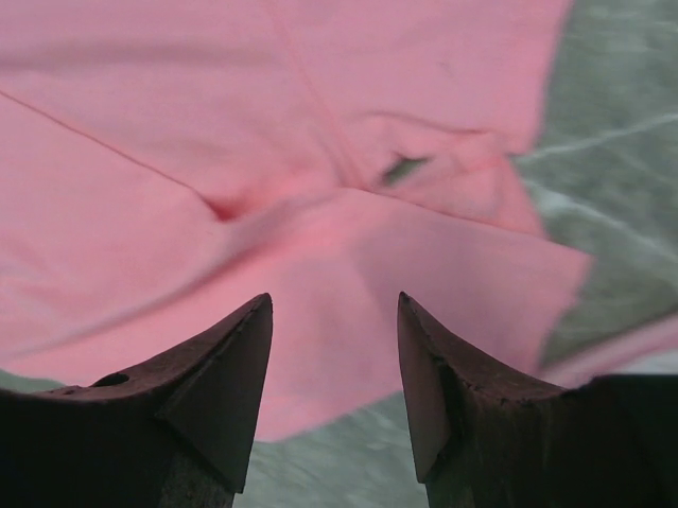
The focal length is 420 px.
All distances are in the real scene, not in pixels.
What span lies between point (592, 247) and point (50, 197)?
0.960ft

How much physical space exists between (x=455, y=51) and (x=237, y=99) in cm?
10.5

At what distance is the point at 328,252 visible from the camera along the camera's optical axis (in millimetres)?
228

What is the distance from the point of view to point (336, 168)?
0.21 meters

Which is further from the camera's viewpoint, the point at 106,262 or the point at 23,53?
the point at 106,262

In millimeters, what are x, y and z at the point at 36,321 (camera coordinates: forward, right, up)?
(259, -187, -42)

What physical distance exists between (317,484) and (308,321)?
13.2cm

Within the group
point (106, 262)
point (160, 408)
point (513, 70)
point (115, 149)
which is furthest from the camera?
point (106, 262)

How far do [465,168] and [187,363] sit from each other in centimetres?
16.6

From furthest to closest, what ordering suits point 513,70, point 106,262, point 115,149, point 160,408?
point 106,262
point 115,149
point 513,70
point 160,408

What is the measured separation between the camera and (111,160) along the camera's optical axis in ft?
0.71

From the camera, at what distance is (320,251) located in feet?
0.75

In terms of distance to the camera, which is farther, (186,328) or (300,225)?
(186,328)

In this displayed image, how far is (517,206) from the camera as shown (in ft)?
0.69

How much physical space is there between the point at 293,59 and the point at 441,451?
178 millimetres

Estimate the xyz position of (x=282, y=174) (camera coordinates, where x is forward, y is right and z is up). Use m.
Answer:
(0.214, -0.029, 0.041)

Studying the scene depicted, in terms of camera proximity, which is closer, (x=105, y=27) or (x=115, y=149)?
(x=105, y=27)

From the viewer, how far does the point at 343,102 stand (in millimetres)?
199

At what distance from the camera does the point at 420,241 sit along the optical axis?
0.22 m

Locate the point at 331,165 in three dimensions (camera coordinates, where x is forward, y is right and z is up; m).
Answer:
(0.211, -0.004, 0.044)

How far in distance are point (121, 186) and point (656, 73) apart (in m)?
0.27

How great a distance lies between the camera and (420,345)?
0.320 ft

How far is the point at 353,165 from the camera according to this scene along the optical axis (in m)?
0.21
